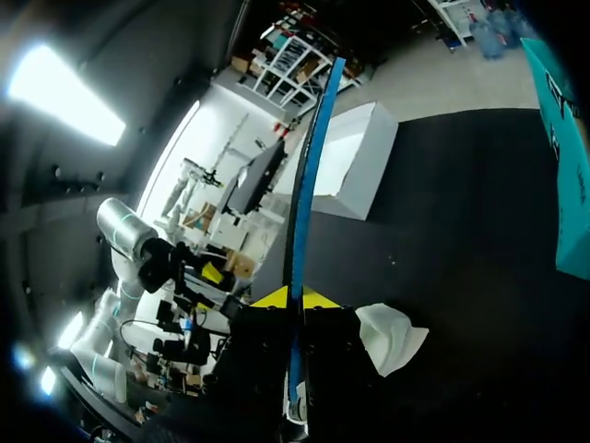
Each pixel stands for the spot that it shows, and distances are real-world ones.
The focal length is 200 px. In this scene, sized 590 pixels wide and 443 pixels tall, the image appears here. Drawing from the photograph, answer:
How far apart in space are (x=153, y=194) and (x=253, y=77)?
379.9cm

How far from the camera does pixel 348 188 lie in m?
0.378

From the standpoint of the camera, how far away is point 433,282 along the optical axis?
227 millimetres

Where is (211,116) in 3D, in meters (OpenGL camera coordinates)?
(-2.060, 2.443, -3.959)

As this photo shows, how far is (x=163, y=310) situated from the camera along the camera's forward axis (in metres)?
3.815

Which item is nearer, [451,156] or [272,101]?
[451,156]

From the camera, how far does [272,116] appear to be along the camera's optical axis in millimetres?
4491

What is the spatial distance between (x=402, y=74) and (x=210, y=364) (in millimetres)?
5289

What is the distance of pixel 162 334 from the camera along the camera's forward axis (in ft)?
11.257

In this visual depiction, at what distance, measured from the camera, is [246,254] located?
3355 mm

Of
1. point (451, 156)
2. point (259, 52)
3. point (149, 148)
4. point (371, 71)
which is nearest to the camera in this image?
point (451, 156)

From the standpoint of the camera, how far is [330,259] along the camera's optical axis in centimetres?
44.9

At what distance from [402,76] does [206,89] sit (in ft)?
14.190

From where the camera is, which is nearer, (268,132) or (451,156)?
(451,156)

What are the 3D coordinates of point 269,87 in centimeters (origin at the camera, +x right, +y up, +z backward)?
(-64.3, 310.4, -387.8)

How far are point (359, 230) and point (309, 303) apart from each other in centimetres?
34.8

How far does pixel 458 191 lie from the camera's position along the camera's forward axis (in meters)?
0.243
